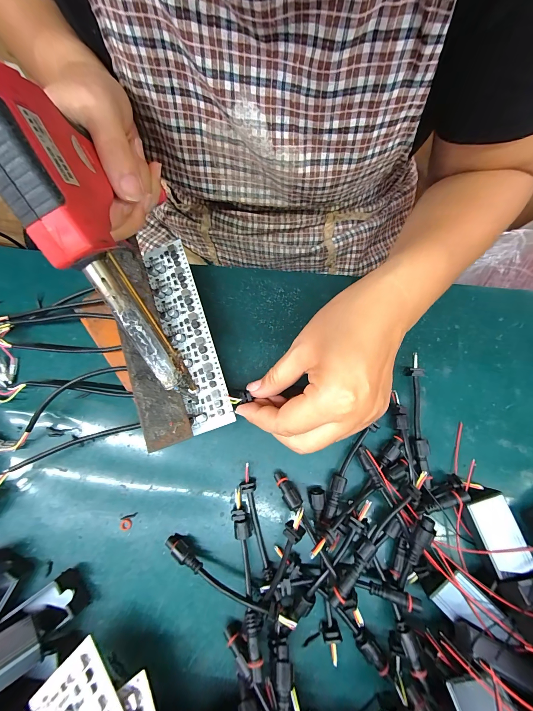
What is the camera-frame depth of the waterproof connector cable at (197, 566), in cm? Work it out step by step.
Opposite edges: (168, 537), (292, 630)
Real size across the line of sight ≈ 11.3 cm
Apparent size = √((292 - 168)² + (630 - 537)²) = 155 px
Focal length ≈ 270 px
Depth = focal length × real size / apparent size = 270 × 11.3 / 155 = 19.7 cm
